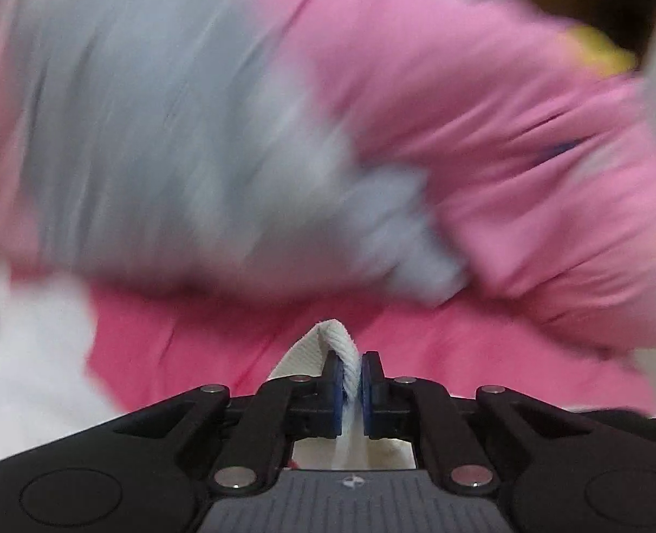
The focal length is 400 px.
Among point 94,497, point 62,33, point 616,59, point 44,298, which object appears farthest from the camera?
point 616,59

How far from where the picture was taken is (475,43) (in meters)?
0.266

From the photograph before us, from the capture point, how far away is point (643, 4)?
3.530 ft

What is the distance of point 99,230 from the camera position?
0.248m

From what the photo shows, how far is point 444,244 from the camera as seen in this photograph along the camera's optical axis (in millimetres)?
351

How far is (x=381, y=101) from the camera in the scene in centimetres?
28.6

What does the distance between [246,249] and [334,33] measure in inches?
6.61

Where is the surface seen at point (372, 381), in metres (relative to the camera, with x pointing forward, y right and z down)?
(0.099, 0.011, 0.030)

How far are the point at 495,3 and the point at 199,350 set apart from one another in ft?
1.193

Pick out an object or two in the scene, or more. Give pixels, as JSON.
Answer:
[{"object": "ribbed white cuff", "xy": [332, 345]}]

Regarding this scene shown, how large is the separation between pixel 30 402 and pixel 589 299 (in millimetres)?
462

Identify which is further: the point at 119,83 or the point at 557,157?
the point at 557,157

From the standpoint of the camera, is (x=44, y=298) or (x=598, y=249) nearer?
(x=44, y=298)

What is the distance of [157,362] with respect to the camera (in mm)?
230

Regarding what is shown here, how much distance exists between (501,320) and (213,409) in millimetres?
329

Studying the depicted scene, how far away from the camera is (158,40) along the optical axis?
0.185 meters

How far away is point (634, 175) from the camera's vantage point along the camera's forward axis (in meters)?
0.283

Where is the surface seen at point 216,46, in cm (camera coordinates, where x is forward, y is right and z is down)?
(19.2, -6.4, -12.3)
